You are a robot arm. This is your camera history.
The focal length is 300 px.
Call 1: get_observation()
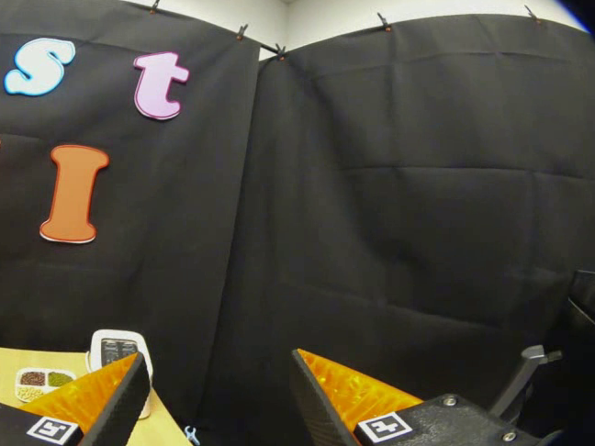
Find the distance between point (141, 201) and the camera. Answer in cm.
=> Around 72.8cm.
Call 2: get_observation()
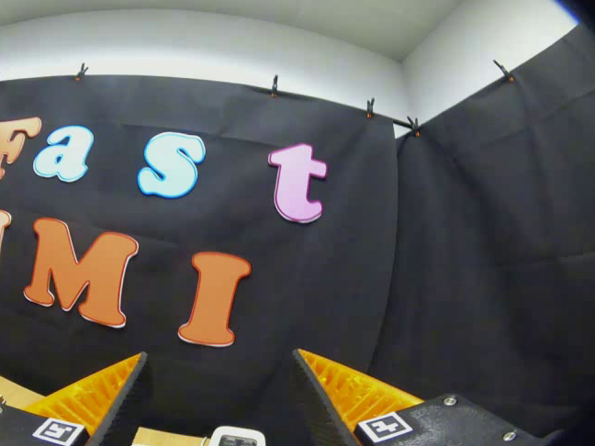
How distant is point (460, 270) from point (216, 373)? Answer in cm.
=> My estimate is 76.9cm.
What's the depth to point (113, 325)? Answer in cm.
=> Looks like 64.2cm.
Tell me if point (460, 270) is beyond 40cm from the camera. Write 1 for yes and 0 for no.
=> 1
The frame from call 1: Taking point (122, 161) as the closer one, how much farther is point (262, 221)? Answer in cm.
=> Point (262, 221) is 26.9cm farther back.
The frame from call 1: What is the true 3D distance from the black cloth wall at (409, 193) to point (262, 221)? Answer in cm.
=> Estimated: 47.7cm.
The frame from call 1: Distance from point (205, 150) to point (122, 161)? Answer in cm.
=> 27.1cm
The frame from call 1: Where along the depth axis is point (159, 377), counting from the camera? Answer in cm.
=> About 80.6cm from the camera.
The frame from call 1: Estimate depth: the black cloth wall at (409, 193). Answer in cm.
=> That's 66.6cm.
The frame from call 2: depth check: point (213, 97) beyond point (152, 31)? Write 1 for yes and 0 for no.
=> 0
